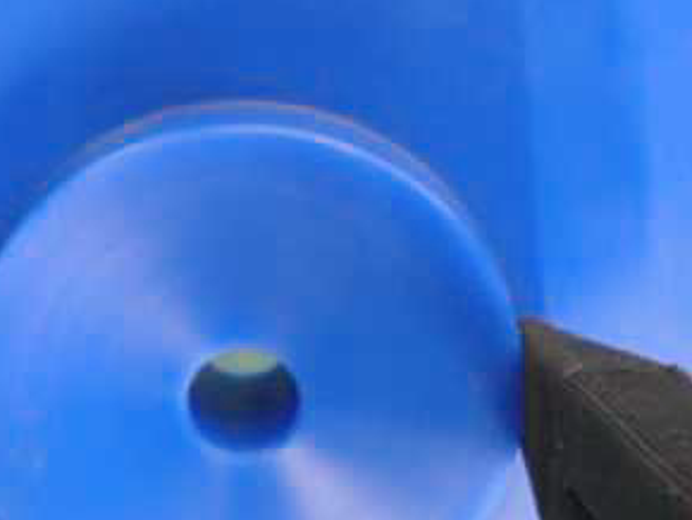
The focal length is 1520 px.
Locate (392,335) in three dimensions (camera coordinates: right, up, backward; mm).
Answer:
(5, -8, -164)

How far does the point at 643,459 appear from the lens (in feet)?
0.387

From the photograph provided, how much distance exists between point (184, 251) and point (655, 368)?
51 mm

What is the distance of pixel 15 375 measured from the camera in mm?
162

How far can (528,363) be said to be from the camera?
153 millimetres

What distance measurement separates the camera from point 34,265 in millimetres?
159

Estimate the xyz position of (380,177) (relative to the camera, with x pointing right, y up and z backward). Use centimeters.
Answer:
(0.4, 0.9, -15.9)

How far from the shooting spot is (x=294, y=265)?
161 mm

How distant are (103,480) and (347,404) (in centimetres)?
2.8

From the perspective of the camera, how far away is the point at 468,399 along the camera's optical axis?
0.543ft

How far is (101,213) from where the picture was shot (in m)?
0.159

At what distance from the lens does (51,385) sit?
16.3 cm

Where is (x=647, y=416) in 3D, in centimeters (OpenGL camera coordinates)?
(2.5, -1.3, -12.6)

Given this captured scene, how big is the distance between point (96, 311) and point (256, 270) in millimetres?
18

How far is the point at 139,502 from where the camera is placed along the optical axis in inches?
6.59
